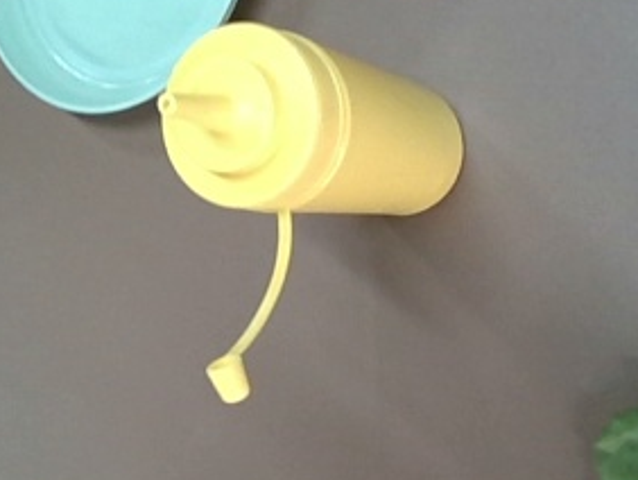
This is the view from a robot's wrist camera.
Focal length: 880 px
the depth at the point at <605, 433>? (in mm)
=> 392 millimetres
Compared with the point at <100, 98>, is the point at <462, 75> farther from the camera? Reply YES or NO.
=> NO
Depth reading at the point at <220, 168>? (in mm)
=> 291 millimetres
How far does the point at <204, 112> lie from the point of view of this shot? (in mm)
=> 287 millimetres
